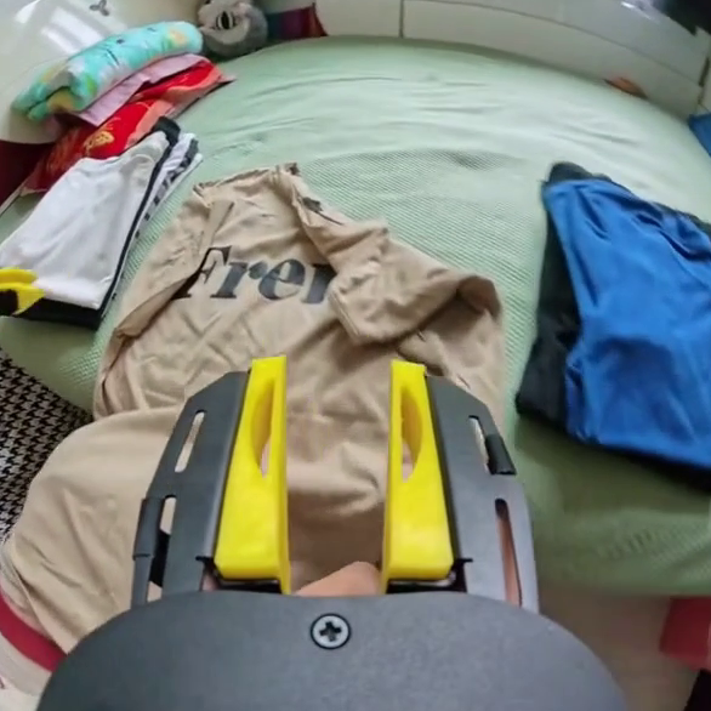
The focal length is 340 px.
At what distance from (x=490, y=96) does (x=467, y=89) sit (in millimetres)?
86

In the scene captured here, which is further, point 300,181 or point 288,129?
point 288,129

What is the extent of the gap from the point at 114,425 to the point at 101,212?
41.1cm

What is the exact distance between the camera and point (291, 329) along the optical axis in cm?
41.4

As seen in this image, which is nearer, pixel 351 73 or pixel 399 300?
pixel 399 300

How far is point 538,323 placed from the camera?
37.1 cm

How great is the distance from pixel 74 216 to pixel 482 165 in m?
0.78

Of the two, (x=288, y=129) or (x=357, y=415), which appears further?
(x=288, y=129)

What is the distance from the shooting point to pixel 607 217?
1.116ft

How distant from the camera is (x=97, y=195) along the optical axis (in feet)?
1.67

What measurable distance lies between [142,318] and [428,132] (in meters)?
0.66

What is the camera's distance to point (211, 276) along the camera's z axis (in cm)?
47.8

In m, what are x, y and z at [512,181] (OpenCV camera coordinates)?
(0.286, -0.318, 0.541)

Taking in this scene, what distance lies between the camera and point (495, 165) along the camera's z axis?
56.8 cm

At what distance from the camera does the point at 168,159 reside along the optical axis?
1.851ft

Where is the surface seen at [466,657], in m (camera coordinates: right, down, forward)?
(0.018, 0.046, 0.038)

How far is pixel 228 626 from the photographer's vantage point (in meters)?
0.04

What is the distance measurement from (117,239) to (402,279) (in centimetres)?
47.4

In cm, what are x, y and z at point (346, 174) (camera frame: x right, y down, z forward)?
(-1.5, -32.9, 57.2)

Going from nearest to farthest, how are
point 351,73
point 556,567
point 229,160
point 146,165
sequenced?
point 556,567
point 146,165
point 229,160
point 351,73

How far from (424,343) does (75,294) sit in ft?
1.80

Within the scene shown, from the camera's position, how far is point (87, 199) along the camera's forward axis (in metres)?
0.51

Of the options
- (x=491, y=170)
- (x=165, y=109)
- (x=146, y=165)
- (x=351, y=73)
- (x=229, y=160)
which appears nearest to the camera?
(x=146, y=165)
